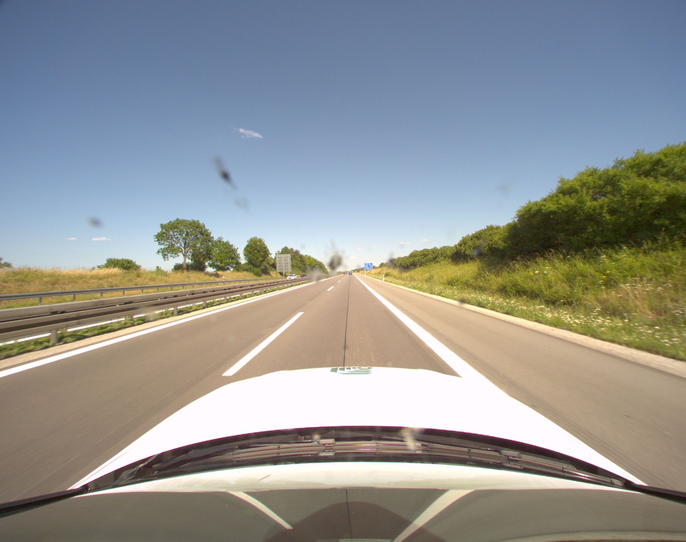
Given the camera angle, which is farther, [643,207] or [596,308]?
[643,207]

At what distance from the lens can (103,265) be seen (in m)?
29.5

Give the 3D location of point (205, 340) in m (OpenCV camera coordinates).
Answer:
(-3.26, 1.60, 5.88)

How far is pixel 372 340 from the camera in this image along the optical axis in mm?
5750

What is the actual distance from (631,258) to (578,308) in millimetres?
2556

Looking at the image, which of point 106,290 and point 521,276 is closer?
point 521,276

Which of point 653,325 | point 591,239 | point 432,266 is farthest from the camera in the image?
point 432,266

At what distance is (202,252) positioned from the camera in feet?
135

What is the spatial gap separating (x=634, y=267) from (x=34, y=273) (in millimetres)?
37212

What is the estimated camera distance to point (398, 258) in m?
59.8

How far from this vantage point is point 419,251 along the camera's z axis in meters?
46.1

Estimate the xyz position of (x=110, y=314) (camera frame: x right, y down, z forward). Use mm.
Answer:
(-6436, 1191, 6949)

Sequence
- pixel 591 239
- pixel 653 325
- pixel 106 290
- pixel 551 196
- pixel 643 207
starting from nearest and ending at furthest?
pixel 653 325, pixel 643 207, pixel 591 239, pixel 551 196, pixel 106 290

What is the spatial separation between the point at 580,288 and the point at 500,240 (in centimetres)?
821

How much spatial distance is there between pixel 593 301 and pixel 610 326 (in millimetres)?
1994

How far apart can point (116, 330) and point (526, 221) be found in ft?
59.0

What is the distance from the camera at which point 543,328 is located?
6.73 meters

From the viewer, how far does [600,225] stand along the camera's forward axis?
1114 cm

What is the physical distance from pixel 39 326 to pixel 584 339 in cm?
1163

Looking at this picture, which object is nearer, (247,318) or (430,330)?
(430,330)

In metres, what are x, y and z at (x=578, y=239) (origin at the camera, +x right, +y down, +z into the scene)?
(10.36, -1.34, 11.54)

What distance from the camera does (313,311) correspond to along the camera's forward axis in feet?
32.9

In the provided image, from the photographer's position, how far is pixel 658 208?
8.98 m
